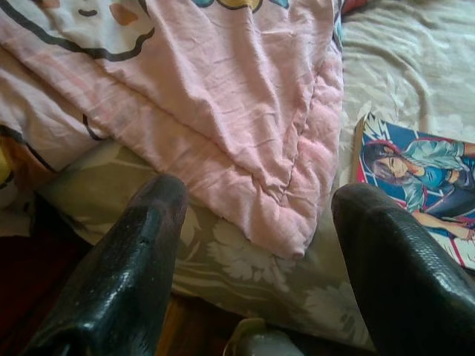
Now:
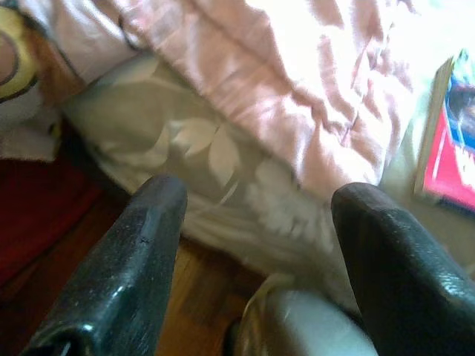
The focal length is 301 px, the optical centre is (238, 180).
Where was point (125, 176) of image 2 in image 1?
hidden
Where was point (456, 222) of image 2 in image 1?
hidden
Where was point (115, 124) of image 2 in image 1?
[86, 201]
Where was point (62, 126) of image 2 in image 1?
[36, 204]
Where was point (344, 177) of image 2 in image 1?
[284, 231]
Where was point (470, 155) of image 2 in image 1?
hidden
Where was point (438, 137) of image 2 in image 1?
hidden
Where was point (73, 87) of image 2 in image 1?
[46, 175]
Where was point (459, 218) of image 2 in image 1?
hidden
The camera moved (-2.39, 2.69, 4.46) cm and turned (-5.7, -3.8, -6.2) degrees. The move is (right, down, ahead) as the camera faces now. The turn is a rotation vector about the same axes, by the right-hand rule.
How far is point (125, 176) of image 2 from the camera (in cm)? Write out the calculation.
In image 1: hidden, so can't triangulate
Depth by eye ~ 37.7 cm
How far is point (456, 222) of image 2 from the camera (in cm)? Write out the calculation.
In image 1: hidden, so can't triangulate
Depth by eye ~ 24.3 cm
